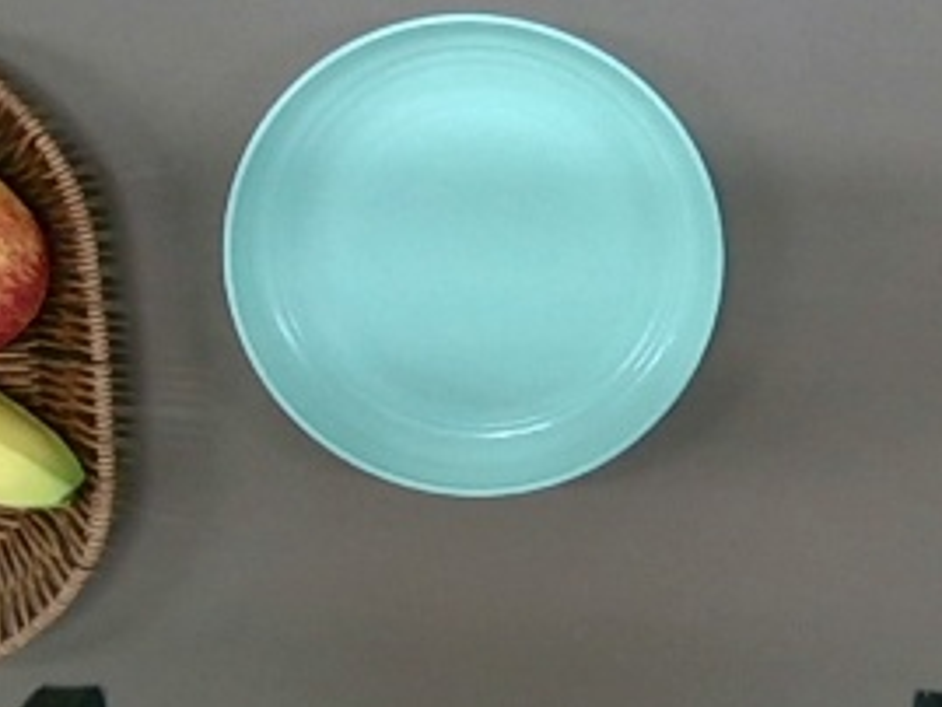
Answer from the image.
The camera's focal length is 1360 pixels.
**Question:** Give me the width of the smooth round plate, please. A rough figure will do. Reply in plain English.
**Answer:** Close to 198 millimetres.

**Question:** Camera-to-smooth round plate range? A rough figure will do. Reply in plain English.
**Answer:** The smooth round plate sits about 558 millimetres away.

